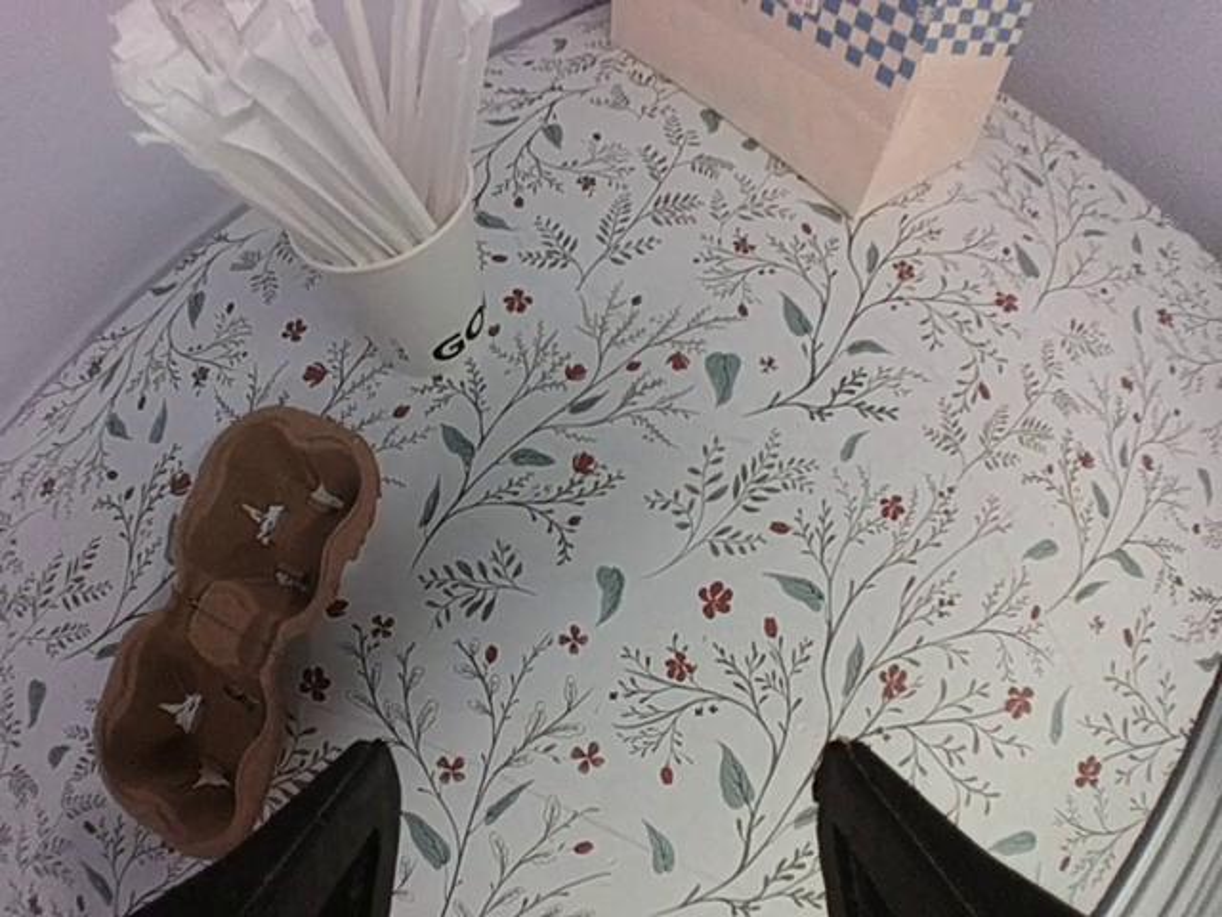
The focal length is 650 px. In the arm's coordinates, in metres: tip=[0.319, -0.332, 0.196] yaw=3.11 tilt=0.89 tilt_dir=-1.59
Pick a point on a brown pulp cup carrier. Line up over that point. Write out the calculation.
Brown pulp cup carrier: at (277, 514)
Going straight down, the gripper lands at: (615, 751)
Offset right in the picture ≈ -0.179 m
Offset up in the picture ≈ 0.110 m
Picture right, in the arm's axes = (cos(yaw), sin(yaw)) = (cos(3.11), sin(3.11)) = (-1.000, 0.032)
Picture up, in the arm's axes = (-sin(yaw), cos(yaw)) = (-0.032, -1.000)
Move = offset right · picture right + offset up · picture up = -0.179 · (-1.000, 0.032) + 0.110 · (-0.032, -1.000) = (0.175, -0.116) m
Goal = tip + move = (0.319, -0.332) + (0.175, -0.116) = (0.494, -0.448) m
Distance to move = √(0.175² + (-0.116)²) = 0.210 m
Lined up to begin with (within 0.02 m)? 0.210 ≥ 0.02, so no
